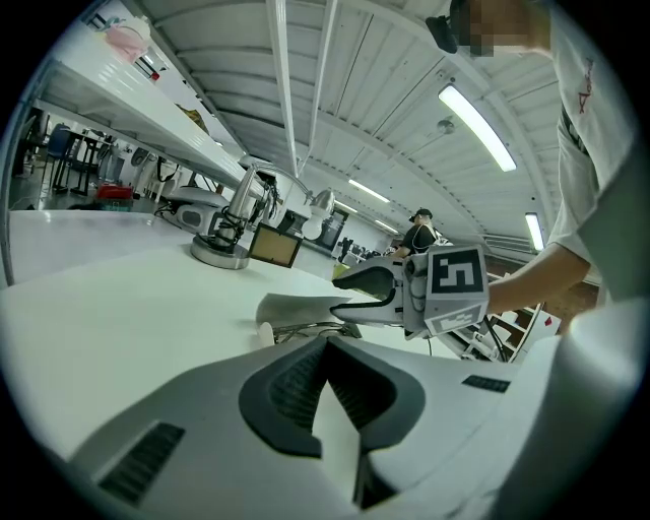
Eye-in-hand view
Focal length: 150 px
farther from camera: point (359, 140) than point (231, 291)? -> Yes
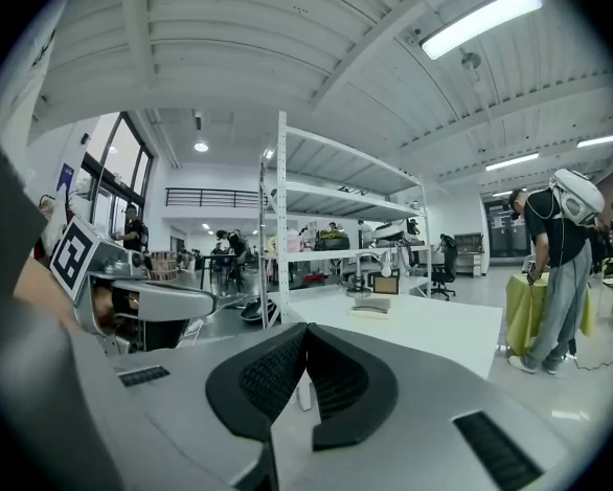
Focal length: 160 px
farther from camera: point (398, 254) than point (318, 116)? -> No
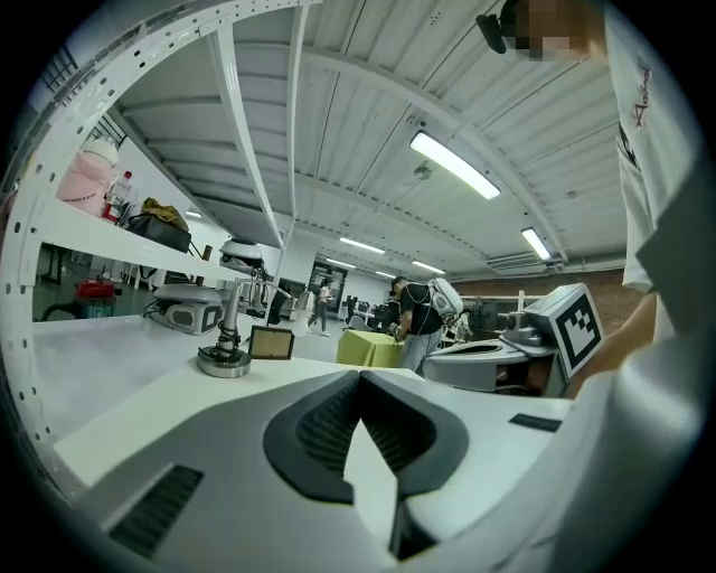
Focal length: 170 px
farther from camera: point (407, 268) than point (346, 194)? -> Yes
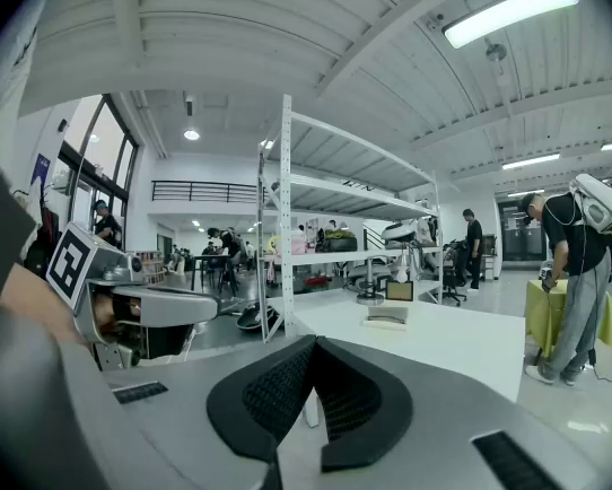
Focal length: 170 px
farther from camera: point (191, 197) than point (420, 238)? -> Yes
